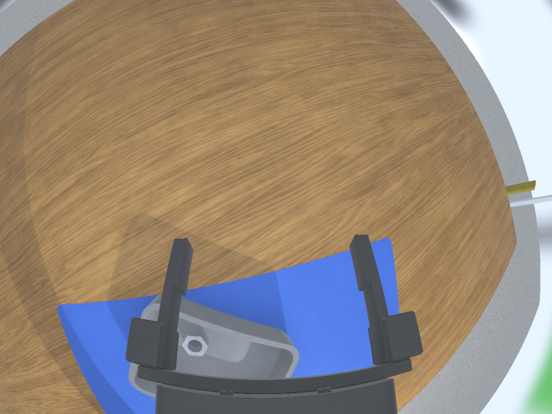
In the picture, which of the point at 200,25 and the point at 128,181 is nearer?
the point at 128,181

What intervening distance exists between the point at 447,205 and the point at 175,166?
43.4 cm

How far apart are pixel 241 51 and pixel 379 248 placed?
339 mm

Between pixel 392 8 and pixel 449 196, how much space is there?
52.0 centimetres

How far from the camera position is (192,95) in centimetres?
25.3

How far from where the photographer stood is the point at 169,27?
0.833 ft

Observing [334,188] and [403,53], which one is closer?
[334,188]

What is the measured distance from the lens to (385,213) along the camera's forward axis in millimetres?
295

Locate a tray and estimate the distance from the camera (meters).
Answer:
[224, 347], 0.226 meters

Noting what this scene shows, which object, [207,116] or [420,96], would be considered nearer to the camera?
[207,116]

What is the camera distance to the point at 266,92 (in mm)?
275

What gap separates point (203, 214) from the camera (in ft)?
0.793

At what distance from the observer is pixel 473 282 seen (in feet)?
1.118

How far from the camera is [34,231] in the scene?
0.183 meters

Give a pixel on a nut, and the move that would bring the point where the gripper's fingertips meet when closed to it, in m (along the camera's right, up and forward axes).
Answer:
[193, 348], offset (-0.090, -0.140, 0.091)

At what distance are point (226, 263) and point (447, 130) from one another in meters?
0.475

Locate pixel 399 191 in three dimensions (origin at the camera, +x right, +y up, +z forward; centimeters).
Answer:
(18.4, 2.2, 30.6)

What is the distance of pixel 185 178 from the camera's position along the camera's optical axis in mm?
241

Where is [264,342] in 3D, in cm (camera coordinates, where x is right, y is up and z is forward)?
(-1.1, -13.4, 19.8)
